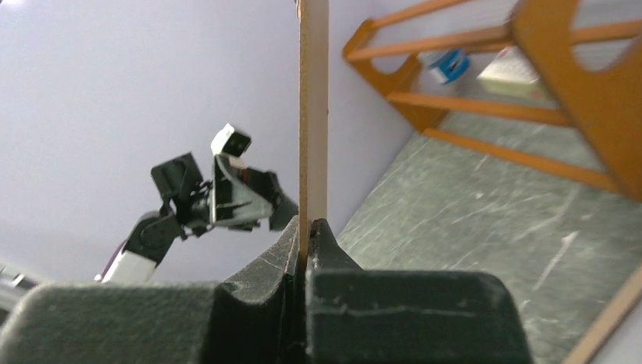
1. Give me the depth of point (621, 17). No need to be exact. Answer in a sentence.
The depth is 17 inches.
2. Give me the depth of point (400, 110). No need to be exact. Answer in a sentence.
The depth is 32 inches.
3. Give me the depth of point (203, 168). No need to be exact. Answer in a sentence.
The depth is 31 inches.
4. Give me the depth of point (631, 216). No need to be exact. Answer in a sentence.
The depth is 16 inches.
5. Give me the depth of point (461, 196). No need to be exact. Answer in a sentence.
The depth is 25 inches.
6. Give me the depth of point (179, 178). No need to be exact. Answer in a sentence.
The depth is 20 inches.
